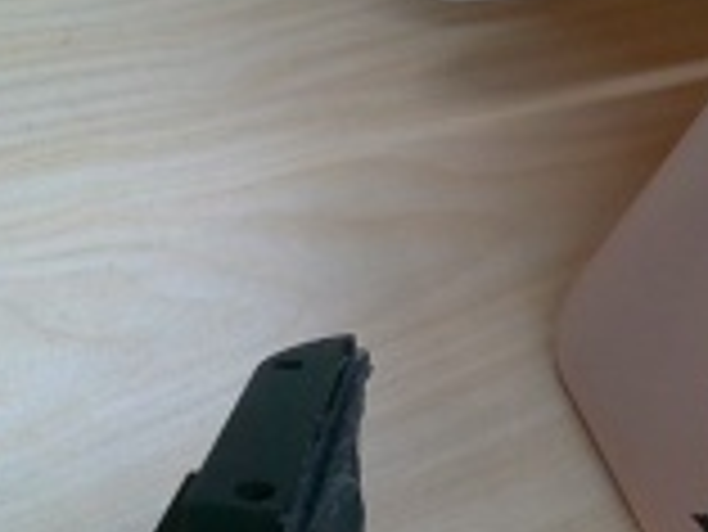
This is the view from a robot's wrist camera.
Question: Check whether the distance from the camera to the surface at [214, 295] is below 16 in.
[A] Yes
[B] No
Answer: [A] Yes

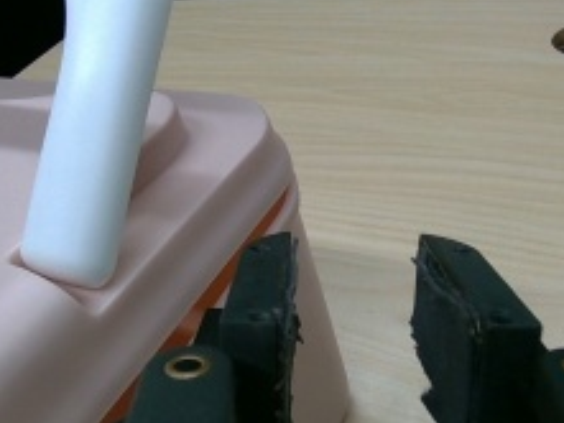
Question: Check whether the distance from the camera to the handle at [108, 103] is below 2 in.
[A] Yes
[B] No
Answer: [B] No

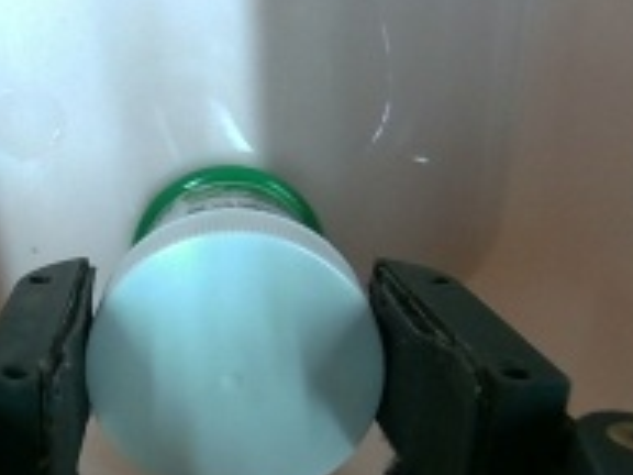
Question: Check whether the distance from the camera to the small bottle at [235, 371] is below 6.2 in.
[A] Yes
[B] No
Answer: [A] Yes

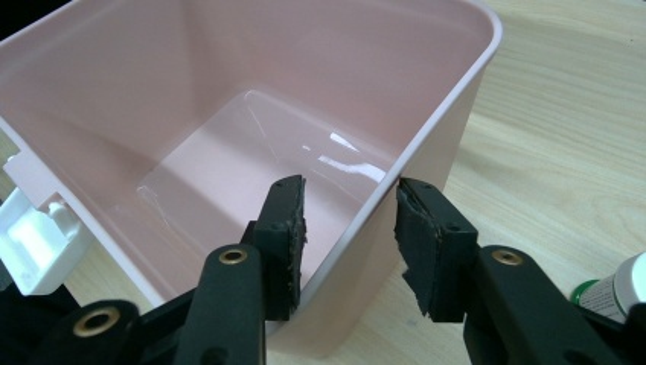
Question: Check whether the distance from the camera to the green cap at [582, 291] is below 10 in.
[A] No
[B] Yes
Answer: [B] Yes

